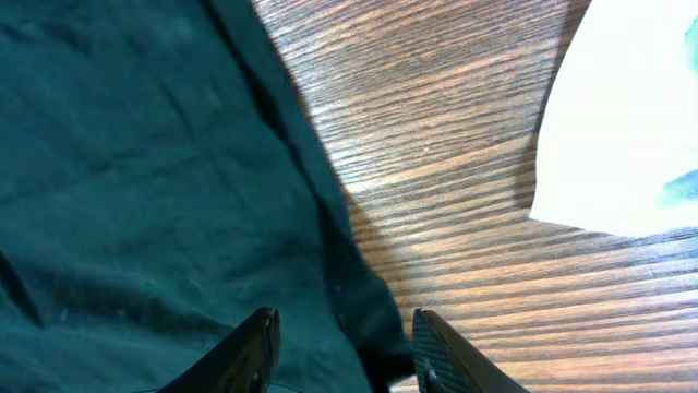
The point at 616,302 and the point at 39,234 differ in depth, and the closer of them is the point at 616,302.
Seen from the camera, the point at 507,206 lies at a depth of 11.9 centimeters.
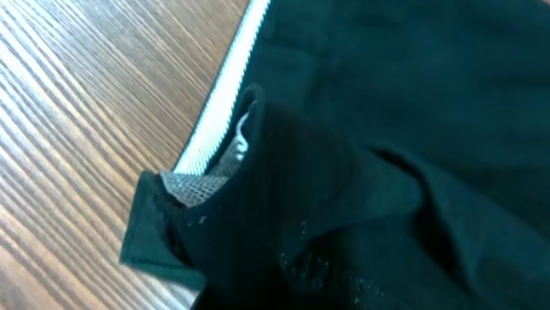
The point at 123,4 and the point at 124,229 differ in depth, and the closer of them is the point at 123,4.
Seen from the camera, the point at 26,5 lies at a depth of 20.0 centimeters.
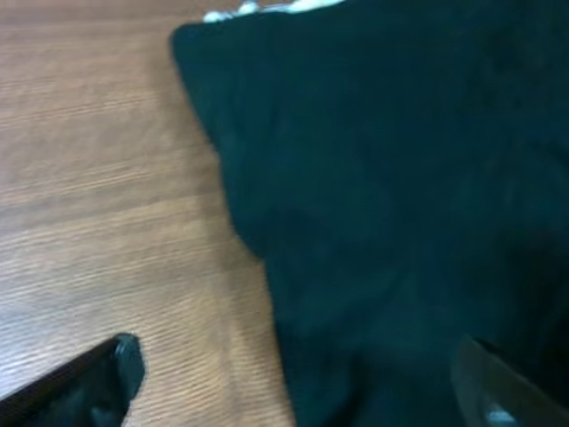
Seen from the camera, the point at 312,271 lies at a depth of 17.1 centimeters.
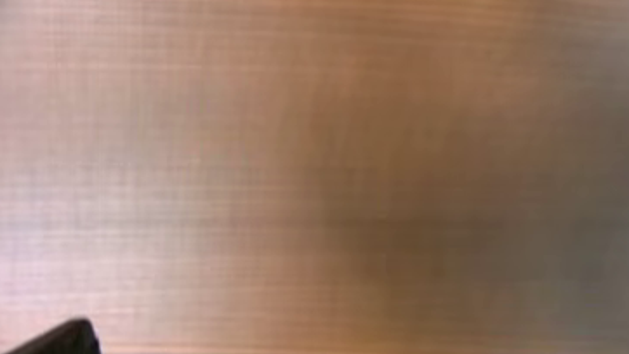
Seen from the camera, the point at 49,28 lies at a depth of 16.8 centimeters.
